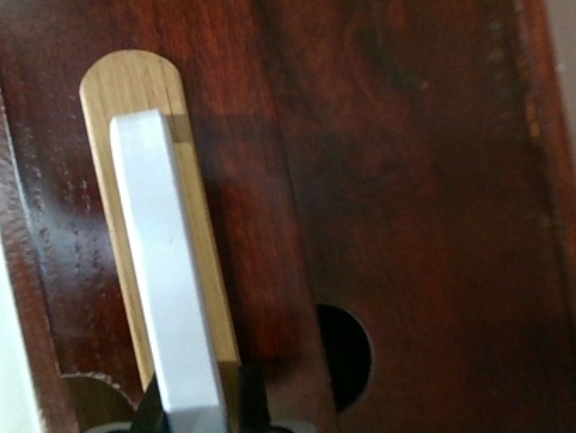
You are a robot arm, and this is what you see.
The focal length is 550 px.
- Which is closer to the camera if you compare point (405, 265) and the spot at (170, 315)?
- The spot at (170, 315)
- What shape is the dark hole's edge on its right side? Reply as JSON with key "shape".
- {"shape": "curved"}
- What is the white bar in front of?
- The white bar is in front of a light tan wooden strip with a rounded end.
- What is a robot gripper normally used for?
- A robot gripper is normally used for grasping and holding objects.
